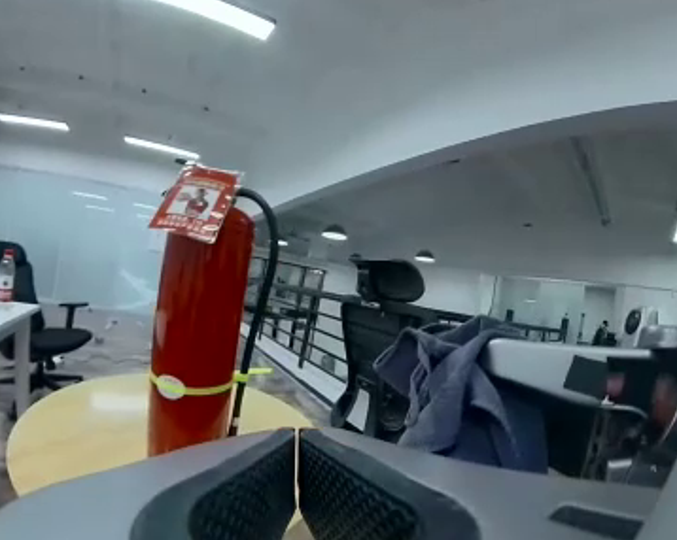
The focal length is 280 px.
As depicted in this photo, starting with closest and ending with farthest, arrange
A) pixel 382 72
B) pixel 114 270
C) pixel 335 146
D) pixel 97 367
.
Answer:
pixel 97 367 → pixel 382 72 → pixel 335 146 → pixel 114 270

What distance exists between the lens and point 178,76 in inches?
131.59

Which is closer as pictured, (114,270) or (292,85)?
(292,85)

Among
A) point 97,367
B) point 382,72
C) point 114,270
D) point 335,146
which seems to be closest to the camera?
point 97,367

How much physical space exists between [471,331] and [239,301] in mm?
307

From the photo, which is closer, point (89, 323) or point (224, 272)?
point (224, 272)

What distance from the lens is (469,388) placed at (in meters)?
0.161

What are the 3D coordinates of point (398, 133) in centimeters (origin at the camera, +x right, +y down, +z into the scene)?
(54.2, -120.6, 242.7)

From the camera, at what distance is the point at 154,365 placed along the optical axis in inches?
13.36

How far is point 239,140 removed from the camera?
16.627ft

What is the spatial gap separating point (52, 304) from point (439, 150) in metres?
5.839

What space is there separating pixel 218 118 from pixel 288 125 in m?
1.365

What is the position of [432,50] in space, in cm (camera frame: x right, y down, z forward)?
(86.9, -193.1, 218.7)

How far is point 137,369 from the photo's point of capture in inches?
83.97

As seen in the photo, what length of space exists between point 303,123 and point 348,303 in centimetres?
350.5

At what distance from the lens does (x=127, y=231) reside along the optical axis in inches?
173.31

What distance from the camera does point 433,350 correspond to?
0.192 metres

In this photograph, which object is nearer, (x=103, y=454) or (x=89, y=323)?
(x=103, y=454)

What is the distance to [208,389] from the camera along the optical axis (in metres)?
0.350

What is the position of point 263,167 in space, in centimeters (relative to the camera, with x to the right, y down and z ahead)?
(-131.5, -189.3, 494.0)

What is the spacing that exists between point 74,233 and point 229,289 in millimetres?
5670

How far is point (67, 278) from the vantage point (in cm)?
368.3

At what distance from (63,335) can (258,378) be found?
184.4 cm
